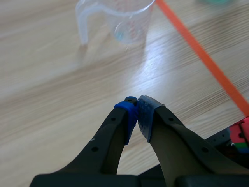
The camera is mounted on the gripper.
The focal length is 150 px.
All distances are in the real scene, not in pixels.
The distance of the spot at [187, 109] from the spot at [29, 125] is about 10.0 in.
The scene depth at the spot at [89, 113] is 9.8 in.
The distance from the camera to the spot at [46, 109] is 9.9 in.
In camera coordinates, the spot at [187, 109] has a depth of 9.7 in.
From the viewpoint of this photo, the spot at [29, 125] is 9.5 in away.
